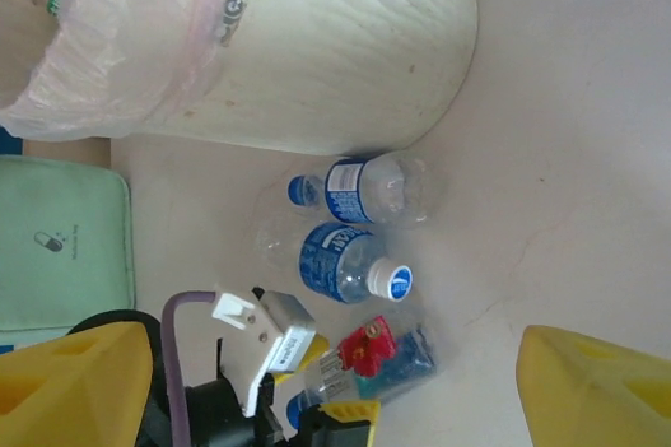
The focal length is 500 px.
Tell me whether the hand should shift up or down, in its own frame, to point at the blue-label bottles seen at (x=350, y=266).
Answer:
down
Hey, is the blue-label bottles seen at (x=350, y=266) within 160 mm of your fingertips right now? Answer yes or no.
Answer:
no
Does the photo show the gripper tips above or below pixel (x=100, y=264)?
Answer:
below
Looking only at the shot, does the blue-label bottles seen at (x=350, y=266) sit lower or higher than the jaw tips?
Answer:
higher
